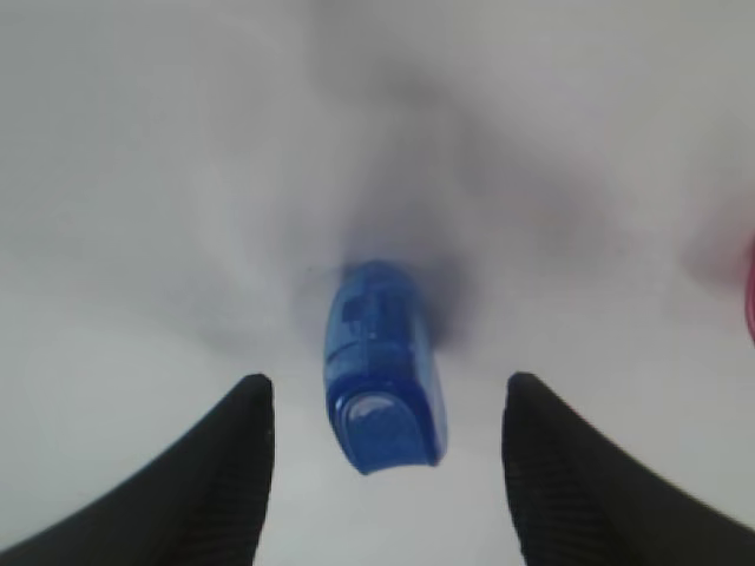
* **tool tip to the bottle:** 24mm
